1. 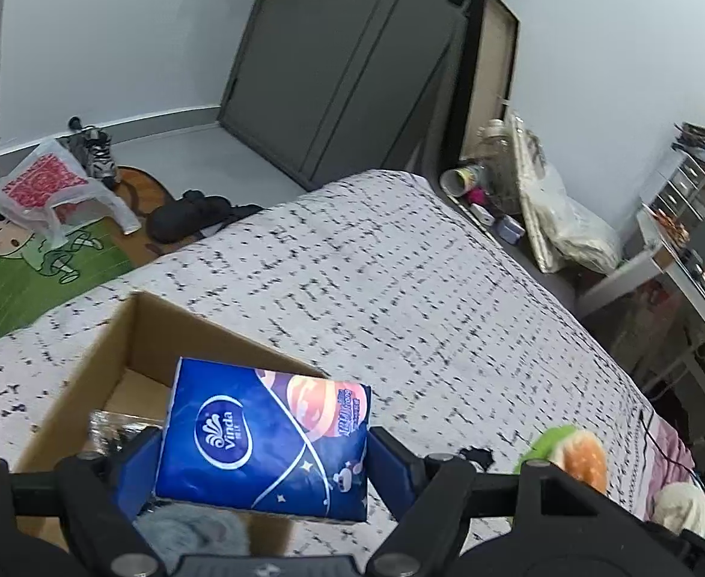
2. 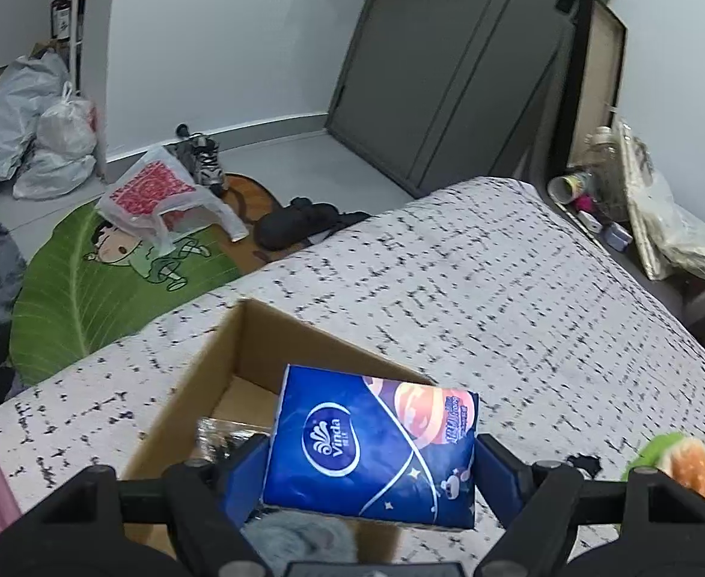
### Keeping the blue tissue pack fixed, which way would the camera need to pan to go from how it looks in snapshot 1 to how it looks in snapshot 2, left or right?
Left

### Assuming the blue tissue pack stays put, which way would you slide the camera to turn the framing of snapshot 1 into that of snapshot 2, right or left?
Left

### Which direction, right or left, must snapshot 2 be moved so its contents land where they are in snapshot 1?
Left

